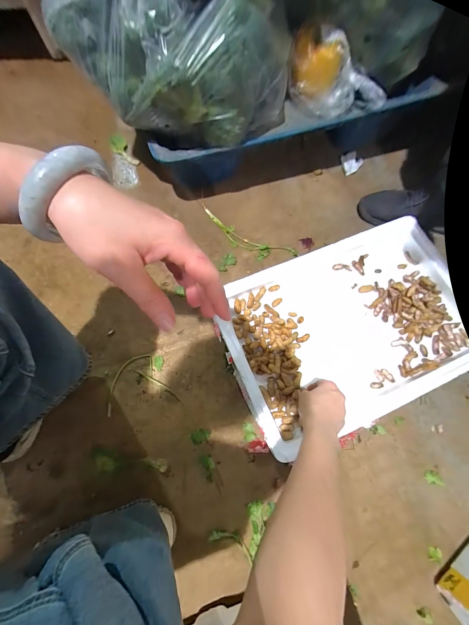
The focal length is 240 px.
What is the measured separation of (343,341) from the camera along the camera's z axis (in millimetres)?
541

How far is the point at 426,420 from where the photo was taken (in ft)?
1.664

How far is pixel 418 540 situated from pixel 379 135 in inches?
39.18

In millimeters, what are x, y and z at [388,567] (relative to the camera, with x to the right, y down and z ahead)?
(276, 457, 436)

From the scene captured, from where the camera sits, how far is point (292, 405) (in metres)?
0.479

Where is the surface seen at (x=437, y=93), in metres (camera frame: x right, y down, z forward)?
(0.498, -0.538, 0.598)

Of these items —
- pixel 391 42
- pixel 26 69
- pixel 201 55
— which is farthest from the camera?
pixel 26 69

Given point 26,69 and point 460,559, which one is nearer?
point 460,559

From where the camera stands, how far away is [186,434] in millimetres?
489

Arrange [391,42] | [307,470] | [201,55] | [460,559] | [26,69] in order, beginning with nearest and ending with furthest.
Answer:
[307,470]
[201,55]
[460,559]
[391,42]
[26,69]

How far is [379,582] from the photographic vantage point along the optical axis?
429mm

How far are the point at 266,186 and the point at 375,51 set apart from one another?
335 mm

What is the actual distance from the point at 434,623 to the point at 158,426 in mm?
579

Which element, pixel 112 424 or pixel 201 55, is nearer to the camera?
pixel 201 55

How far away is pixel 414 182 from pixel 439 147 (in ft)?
0.275

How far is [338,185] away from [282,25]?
0.358m

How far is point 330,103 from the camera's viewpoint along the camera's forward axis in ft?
1.787

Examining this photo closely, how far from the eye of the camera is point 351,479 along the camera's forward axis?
47.2 cm

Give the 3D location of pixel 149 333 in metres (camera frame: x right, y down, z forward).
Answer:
(-0.189, 0.047, 0.543)

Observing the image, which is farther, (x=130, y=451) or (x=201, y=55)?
(x=130, y=451)

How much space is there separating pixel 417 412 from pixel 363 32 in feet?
2.606

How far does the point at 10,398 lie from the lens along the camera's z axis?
278mm

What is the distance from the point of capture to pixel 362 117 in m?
0.584
